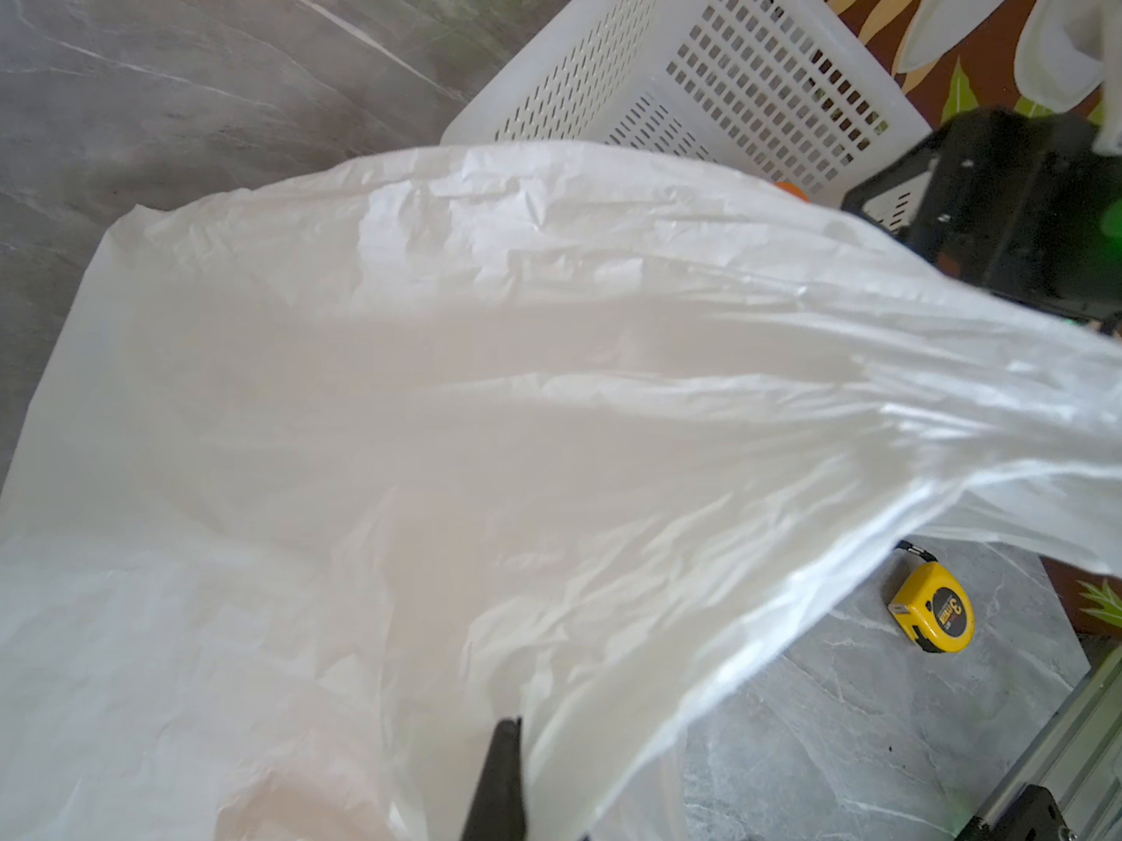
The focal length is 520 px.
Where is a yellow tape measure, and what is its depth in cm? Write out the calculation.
Position in the image: (933, 605)
Edge pixels: (901, 626), (952, 575)
Size in the image = √((952 − 901)² + (626 − 575)²) = 72 px
Physical size ≈ 5.8 cm
Distance = focal length × physical size / size in the image = 520 × 5.8 / 72 = 41.9 cm
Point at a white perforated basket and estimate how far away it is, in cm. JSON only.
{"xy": [747, 85], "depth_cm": 42.3}
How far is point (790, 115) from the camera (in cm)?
42.4
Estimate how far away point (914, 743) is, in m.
0.397
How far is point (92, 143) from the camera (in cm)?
29.0
